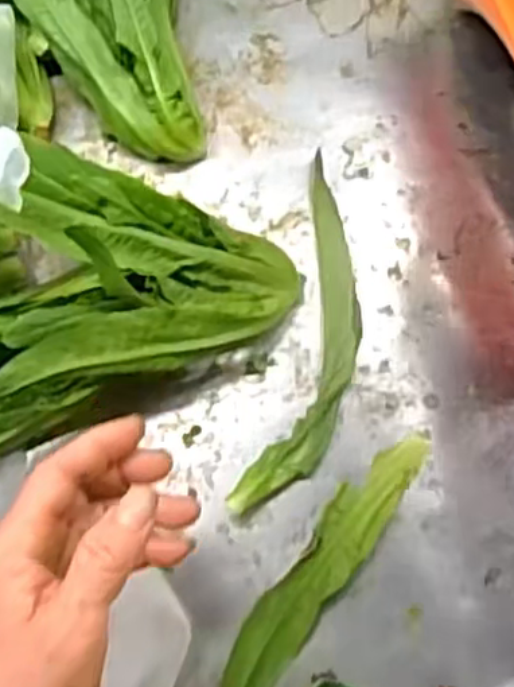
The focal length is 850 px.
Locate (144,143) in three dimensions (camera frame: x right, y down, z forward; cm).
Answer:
(-7.2, -12.8, 53.3)

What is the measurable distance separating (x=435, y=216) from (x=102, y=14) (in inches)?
10.08

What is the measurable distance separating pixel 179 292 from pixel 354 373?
12.5cm

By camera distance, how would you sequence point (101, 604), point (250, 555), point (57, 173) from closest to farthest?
point (101, 604) < point (57, 173) < point (250, 555)

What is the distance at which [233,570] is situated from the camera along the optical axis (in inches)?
21.32

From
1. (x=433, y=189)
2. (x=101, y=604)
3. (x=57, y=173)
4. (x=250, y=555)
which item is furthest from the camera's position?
(x=433, y=189)

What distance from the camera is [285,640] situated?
49.8cm

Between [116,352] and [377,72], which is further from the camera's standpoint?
[377,72]

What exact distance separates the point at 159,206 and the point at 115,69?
11.7 cm

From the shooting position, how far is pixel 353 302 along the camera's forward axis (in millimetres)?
540

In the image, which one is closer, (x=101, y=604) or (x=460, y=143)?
(x=101, y=604)

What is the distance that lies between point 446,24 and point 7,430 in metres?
0.401

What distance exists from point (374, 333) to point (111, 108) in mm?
221

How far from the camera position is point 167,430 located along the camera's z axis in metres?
0.526

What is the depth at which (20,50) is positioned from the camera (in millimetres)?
546

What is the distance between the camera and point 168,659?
0.477m

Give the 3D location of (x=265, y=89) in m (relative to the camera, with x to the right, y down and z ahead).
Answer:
(0.006, -0.176, 0.573)

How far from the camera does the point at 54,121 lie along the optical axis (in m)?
0.561

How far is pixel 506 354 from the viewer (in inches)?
21.31

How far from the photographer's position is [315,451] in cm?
52.1

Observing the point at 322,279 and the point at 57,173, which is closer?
the point at 57,173

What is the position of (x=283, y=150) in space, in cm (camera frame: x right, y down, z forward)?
(1.8, -13.1, 56.3)

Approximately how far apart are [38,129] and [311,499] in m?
0.290
